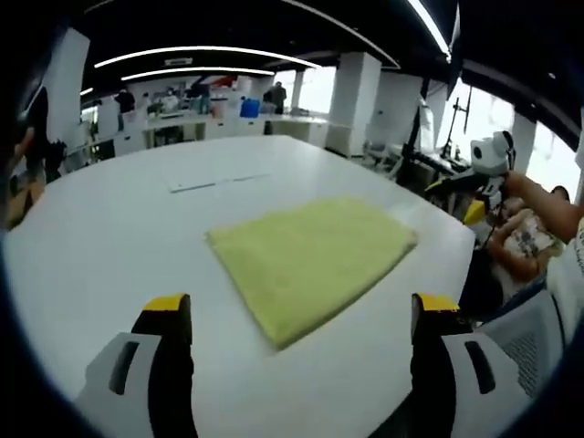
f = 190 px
Quick one: depth of the folded yellow-green garment near (x=311, y=259)?
Somewhere near 29.0cm.
If you stretched a string from point (x=268, y=284) straight to point (x=257, y=146), how long would it be?
Straight line: 79.9cm.
What depth would a depth sensor at the camera report for point (x=303, y=134)?
I'd say 297.8cm.
Distance from point (x=171, y=151) to the folded yellow-green garment near (x=311, y=259)?
My estimate is 87.2cm.
If I'm looking through this camera, how far away is point (x=440, y=101)?
I'd say 292.6cm.
